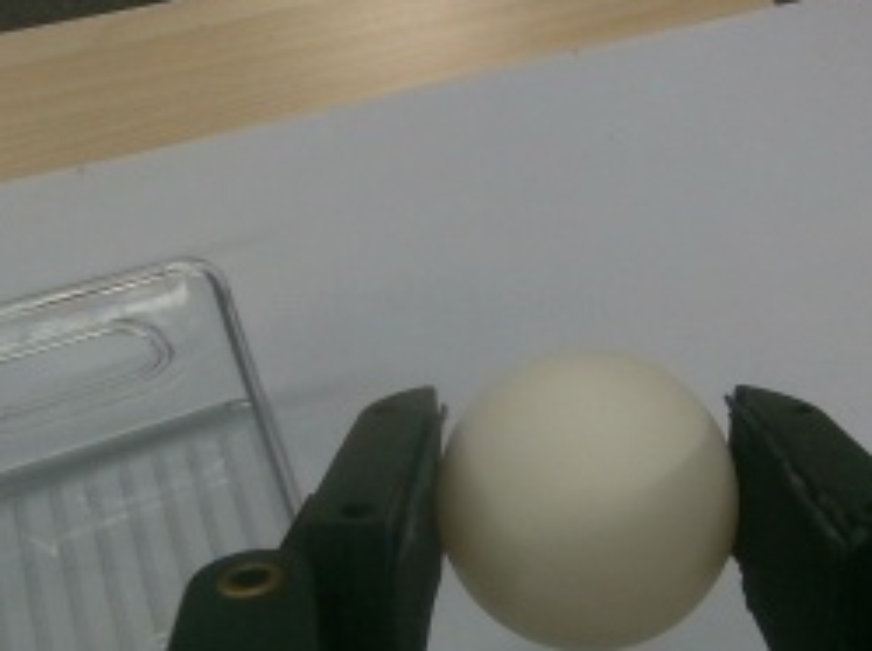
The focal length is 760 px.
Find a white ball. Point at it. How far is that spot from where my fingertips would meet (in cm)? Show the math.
Where the fingertips would meet: pixel (576, 453), depth ≈ 11.4 cm
White ball: pixel (586, 474), depth ≈ 8.6 cm
Ahead = object depth - fingertip depth = 8.6 - 11.4 = -2.8 cm
Right of the fingertips ≈ -0.1 cm
Down from the fingertips ≈ 0.1 cm
Straight-line distance = sqrt(ahead^2 + right^2 + down^2) = sqrt((-2.8)^2 + (-0.1)^2 + 0.1^2) = 2.8 cm
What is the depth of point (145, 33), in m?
0.330
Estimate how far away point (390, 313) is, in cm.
26.3
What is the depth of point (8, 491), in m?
0.225
